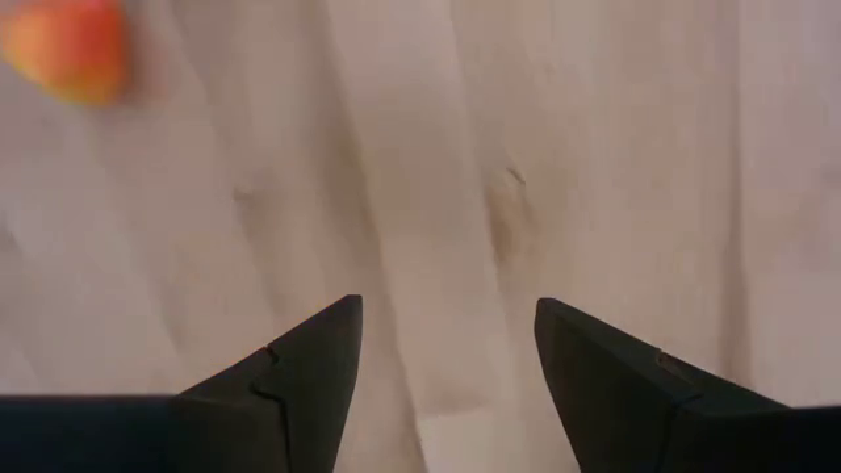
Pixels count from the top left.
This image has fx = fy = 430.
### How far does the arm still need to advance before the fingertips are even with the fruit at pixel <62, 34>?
4.3 cm.

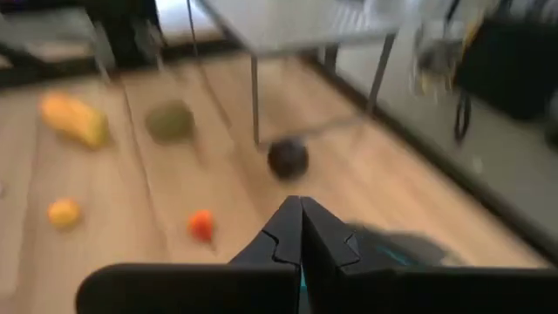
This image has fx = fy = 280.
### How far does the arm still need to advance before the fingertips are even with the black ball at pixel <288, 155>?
25.0 cm.

